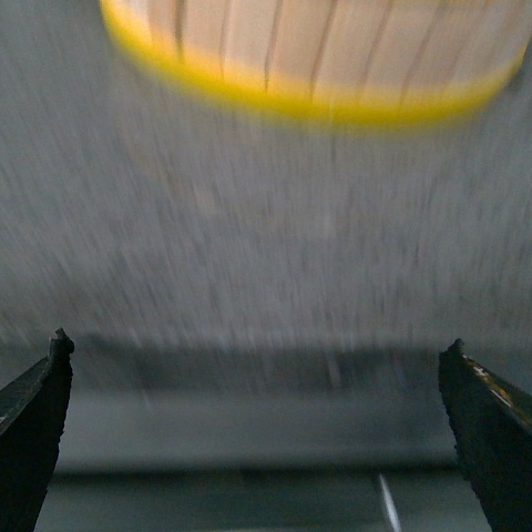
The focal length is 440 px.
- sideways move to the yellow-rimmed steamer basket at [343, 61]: 3.7 centimeters right.
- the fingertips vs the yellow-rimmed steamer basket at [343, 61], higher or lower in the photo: Lower.
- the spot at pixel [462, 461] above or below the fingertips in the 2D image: Below.
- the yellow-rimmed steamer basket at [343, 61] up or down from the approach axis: Up.
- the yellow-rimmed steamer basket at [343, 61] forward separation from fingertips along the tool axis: 9.1 centimeters.
